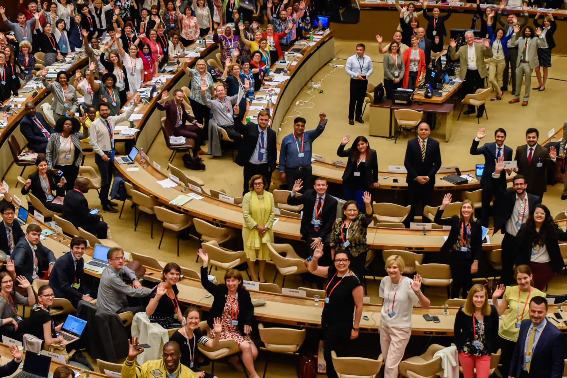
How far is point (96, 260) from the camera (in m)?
9.35
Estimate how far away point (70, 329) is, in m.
8.04
